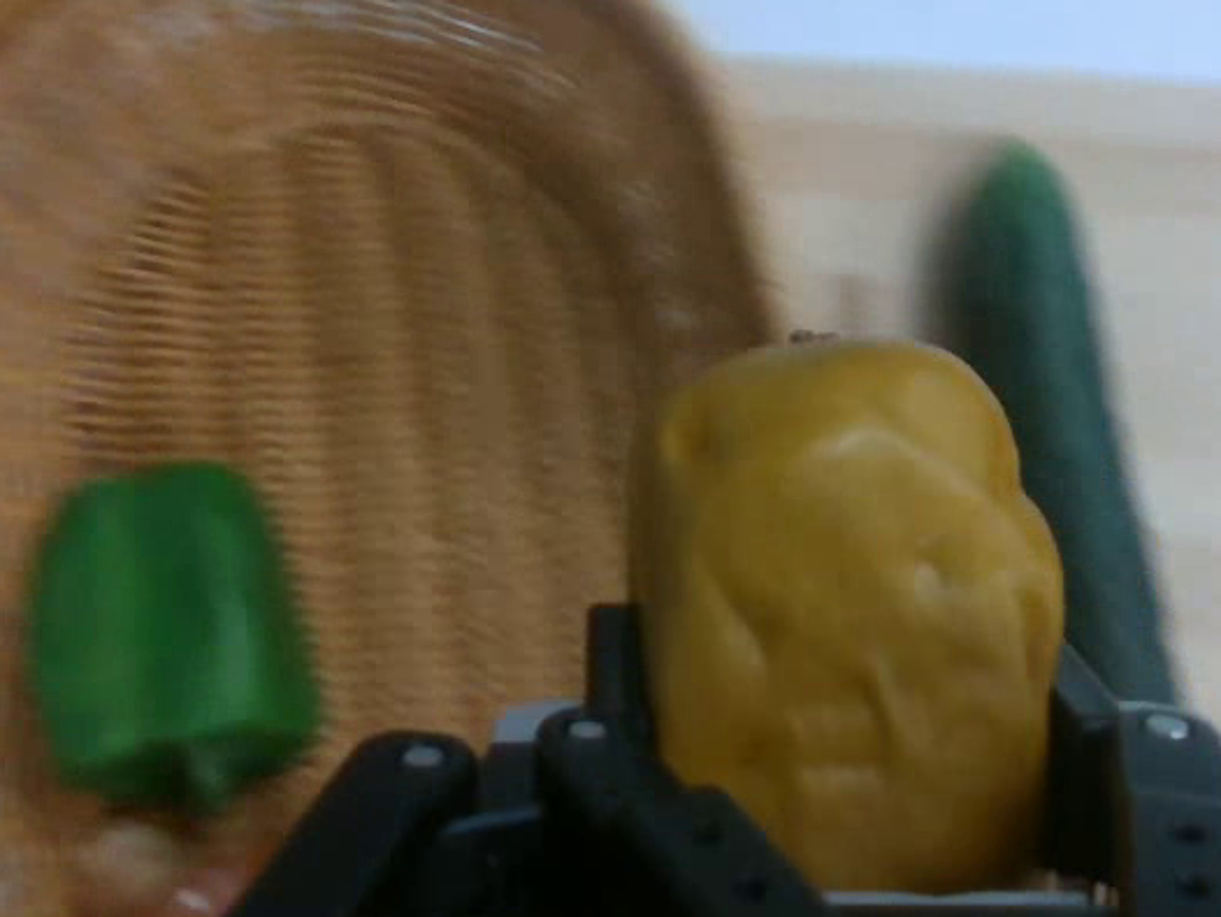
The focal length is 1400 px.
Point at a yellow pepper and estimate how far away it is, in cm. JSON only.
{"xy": [846, 567], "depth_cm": 14.1}
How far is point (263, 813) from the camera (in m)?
0.372
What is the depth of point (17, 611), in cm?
39.6
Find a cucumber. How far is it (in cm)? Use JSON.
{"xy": [1022, 312], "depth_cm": 38.6}
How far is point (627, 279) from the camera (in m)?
0.413
